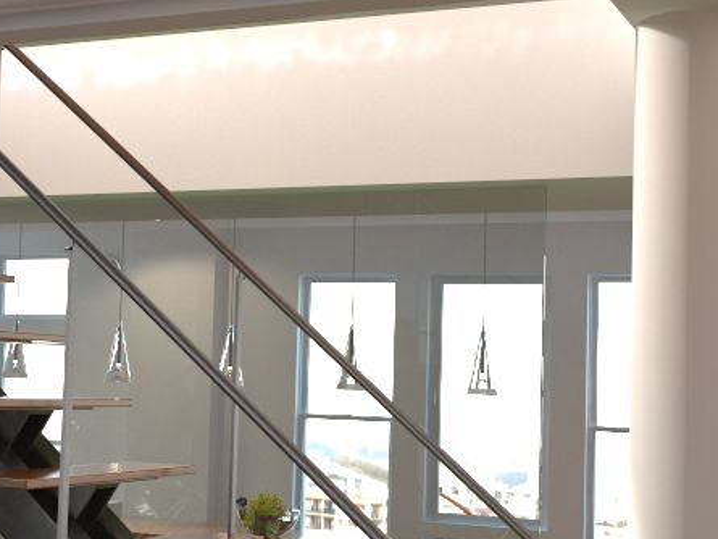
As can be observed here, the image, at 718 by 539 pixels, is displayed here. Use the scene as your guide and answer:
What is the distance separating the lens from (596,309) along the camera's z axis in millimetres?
9575

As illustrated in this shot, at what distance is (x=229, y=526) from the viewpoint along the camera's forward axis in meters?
3.64

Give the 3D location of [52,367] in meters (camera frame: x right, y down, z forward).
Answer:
(-1.21, 0.39, 5.58)

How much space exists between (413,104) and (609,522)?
203 inches

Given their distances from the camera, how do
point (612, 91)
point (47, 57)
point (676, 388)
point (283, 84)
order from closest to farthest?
1. point (676, 388)
2. point (612, 91)
3. point (283, 84)
4. point (47, 57)

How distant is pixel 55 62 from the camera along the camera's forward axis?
5.52 m

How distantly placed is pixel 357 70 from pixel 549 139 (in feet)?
2.42

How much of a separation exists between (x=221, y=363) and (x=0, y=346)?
1008 millimetres

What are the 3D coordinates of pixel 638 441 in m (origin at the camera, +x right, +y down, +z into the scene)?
(0.73, 0.45, 3.83)

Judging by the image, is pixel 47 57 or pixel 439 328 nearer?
pixel 439 328

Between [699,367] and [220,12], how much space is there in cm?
170

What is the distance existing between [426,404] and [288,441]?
7.53 feet

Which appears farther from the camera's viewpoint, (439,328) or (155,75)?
(155,75)

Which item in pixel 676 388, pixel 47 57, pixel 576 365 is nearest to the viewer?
pixel 676 388

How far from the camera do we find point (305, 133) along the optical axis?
16.7 ft

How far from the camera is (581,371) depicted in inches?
373

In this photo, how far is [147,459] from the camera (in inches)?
212

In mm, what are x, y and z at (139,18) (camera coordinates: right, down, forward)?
(-425, -487, 2753)

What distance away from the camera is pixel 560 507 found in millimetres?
9449

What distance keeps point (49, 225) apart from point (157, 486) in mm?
1141

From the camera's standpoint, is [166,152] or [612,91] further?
[166,152]

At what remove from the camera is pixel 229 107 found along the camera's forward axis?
17.1ft

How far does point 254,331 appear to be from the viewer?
5.27 meters
